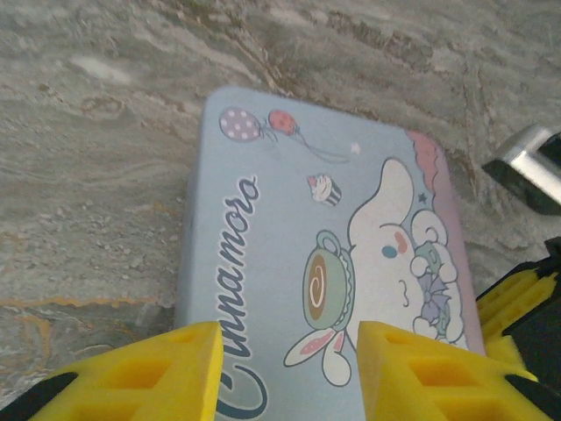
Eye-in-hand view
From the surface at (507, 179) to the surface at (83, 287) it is 22 cm.
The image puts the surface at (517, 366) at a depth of 14 cm.
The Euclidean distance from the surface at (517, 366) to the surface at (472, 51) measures 35 cm.
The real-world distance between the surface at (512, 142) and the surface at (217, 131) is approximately 14 cm.
